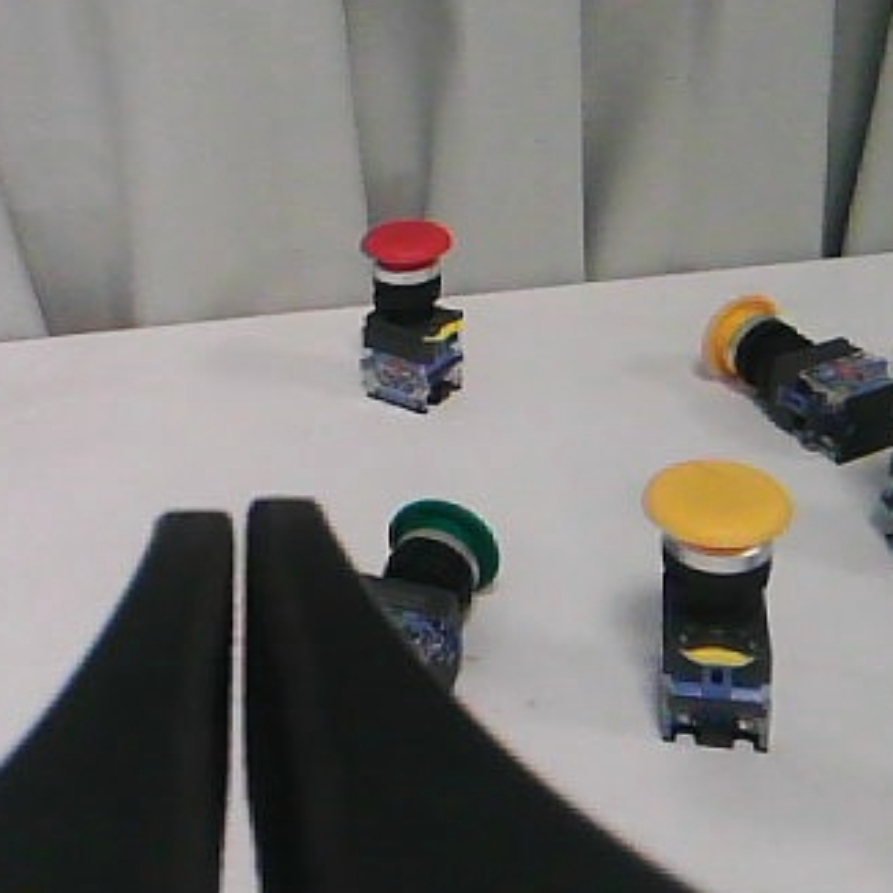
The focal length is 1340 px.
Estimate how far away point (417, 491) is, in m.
0.517
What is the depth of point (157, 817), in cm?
7.0
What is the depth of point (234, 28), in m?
0.611
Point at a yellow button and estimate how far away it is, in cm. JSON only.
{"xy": [713, 505], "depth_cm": 36.3}
